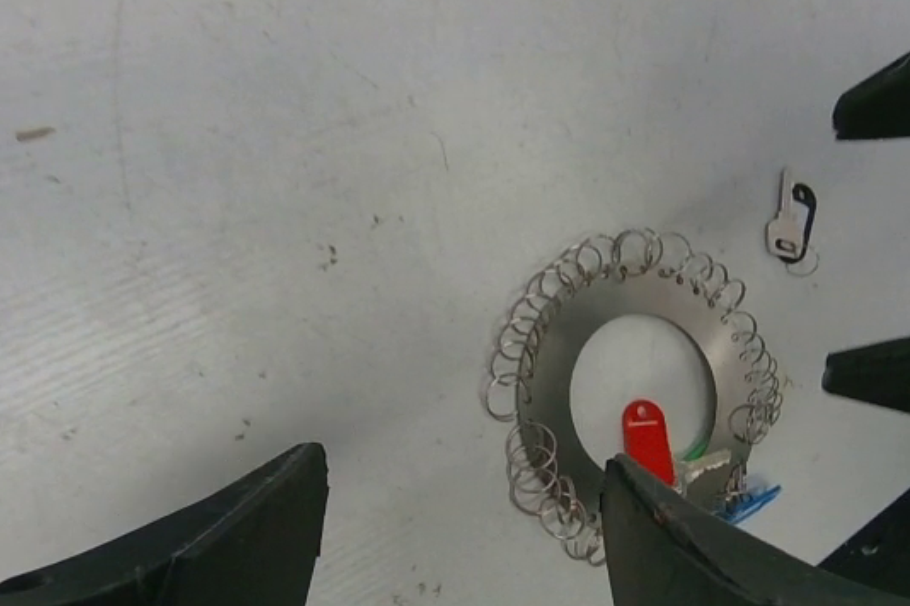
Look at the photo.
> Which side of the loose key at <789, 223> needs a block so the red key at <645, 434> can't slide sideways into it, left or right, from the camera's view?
left
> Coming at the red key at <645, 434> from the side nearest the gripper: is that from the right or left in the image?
left
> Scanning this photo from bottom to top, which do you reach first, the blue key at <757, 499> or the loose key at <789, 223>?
the blue key
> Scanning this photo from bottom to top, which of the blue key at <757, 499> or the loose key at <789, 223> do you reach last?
the loose key
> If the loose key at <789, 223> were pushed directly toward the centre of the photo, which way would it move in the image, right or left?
left
